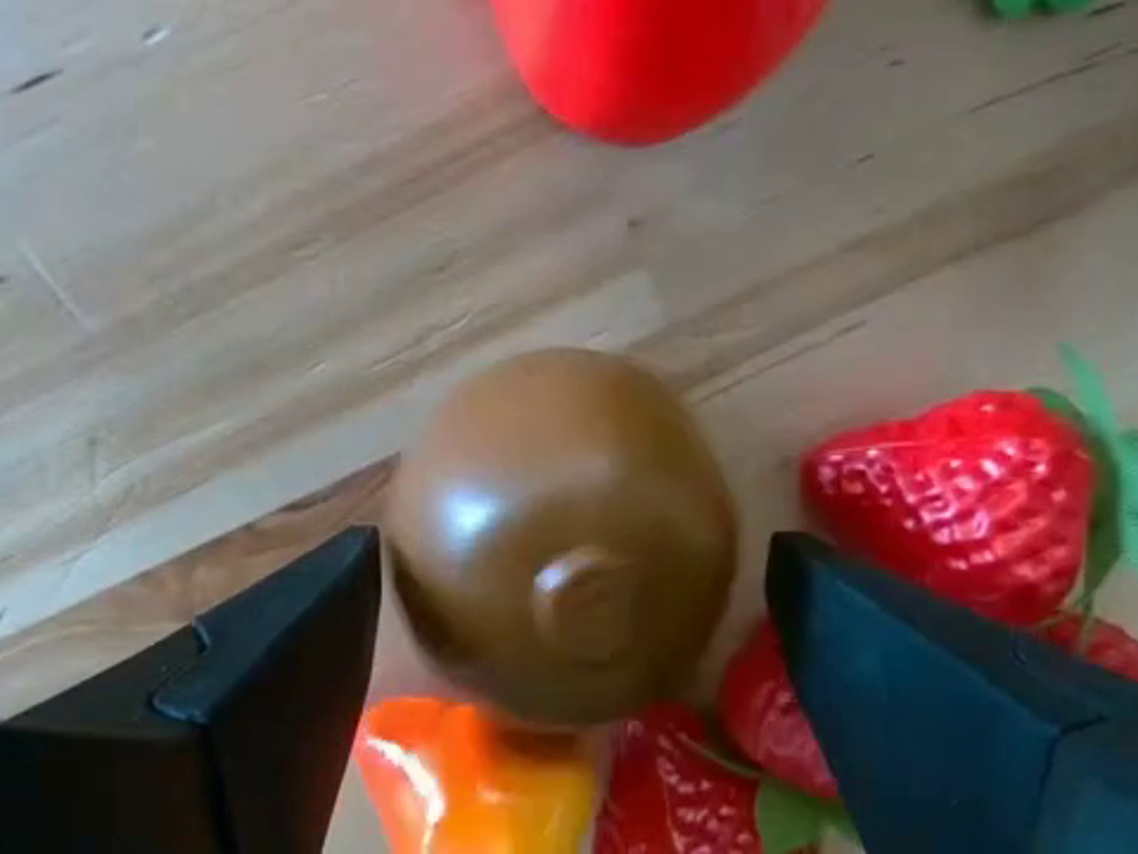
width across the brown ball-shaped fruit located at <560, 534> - 4.3 centimeters
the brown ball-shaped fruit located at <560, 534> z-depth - 8.7 centimeters
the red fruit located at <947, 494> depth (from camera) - 9.7 centimeters
